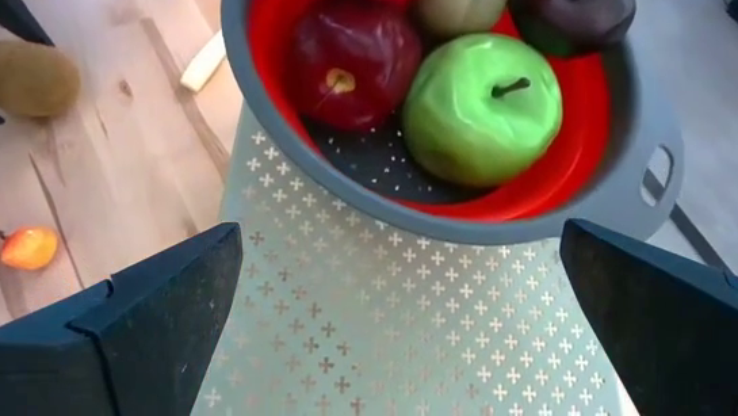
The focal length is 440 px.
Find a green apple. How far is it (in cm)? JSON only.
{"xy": [484, 105], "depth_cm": 20.0}
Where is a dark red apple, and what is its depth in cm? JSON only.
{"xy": [354, 45], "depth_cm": 19.2}
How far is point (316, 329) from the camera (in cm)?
20.9
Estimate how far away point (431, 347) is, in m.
0.22
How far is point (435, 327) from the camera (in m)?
0.22
